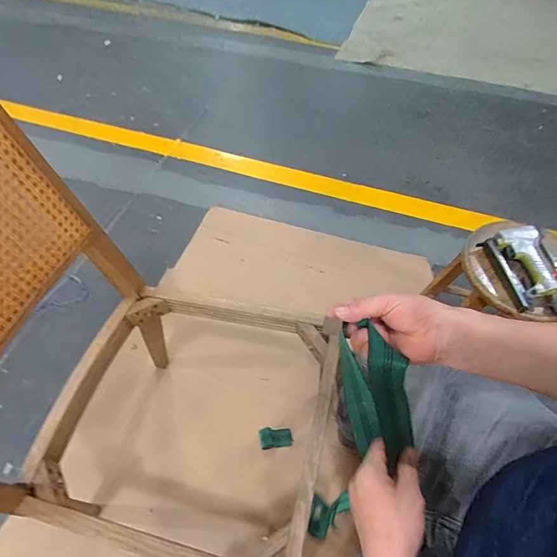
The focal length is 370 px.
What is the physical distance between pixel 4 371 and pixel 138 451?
1.651 ft

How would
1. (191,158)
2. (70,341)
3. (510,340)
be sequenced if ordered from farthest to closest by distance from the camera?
(191,158) → (70,341) → (510,340)

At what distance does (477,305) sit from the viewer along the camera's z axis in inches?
30.63

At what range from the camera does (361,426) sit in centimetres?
51.9

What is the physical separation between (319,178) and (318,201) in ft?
0.39

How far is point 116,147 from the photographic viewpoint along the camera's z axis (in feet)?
5.91

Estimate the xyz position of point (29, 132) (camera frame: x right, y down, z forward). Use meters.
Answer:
(-1.073, -0.628, 1.724)

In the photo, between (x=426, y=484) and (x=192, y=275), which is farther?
(x=192, y=275)

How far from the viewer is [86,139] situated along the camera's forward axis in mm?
1803

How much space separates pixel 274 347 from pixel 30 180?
760mm

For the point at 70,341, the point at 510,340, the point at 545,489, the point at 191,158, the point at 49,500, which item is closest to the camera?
the point at 545,489

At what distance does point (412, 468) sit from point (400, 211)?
125.1cm

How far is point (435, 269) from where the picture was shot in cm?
133.3

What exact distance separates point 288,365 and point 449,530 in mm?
728

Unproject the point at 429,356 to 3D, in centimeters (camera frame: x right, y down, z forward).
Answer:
(17.1, 8.9, 41.0)

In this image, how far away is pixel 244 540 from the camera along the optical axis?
882mm

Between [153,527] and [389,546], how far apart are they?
0.76 meters

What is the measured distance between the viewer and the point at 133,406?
1.09 m

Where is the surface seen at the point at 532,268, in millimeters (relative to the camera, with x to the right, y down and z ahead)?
(534, -20, 754)

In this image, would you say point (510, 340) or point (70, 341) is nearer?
point (510, 340)

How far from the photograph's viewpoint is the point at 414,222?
4.833ft

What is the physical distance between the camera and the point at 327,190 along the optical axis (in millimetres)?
1595

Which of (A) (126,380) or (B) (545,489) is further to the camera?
(A) (126,380)
